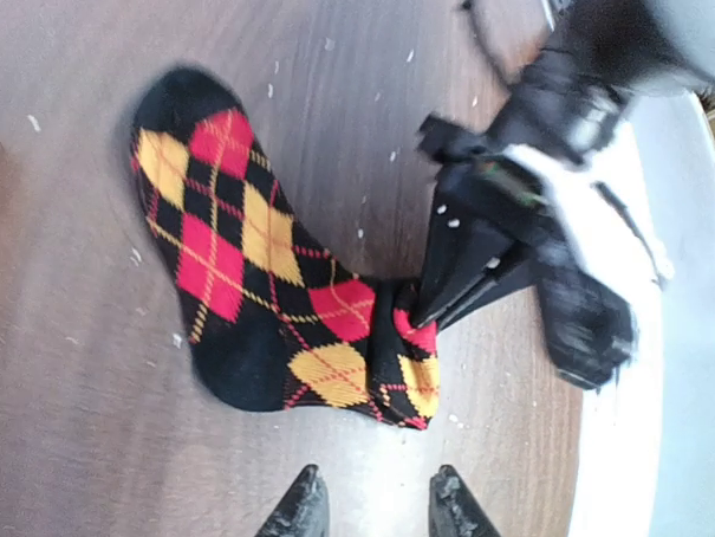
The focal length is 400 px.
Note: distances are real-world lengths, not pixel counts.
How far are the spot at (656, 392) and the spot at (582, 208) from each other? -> It's about 31.8 cm.
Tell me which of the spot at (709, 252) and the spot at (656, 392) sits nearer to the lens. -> The spot at (656, 392) is nearer the lens.
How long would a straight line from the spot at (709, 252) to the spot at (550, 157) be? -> ~51.1 cm
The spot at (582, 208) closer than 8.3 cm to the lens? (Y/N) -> N
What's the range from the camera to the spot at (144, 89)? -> The camera is 20.4 cm from the spot at (144, 89).
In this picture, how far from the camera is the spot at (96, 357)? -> Approximately 16.3 cm.
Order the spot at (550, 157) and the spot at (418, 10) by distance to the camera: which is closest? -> Should be the spot at (550, 157).
